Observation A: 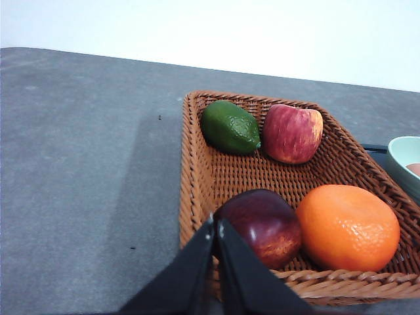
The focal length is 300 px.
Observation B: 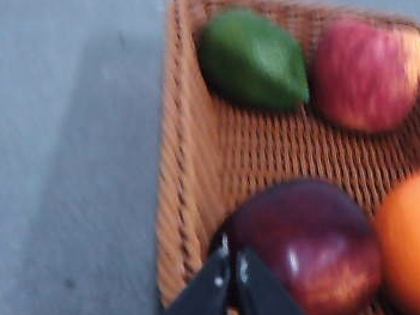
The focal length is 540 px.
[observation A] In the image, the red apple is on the right.
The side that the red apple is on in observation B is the right.
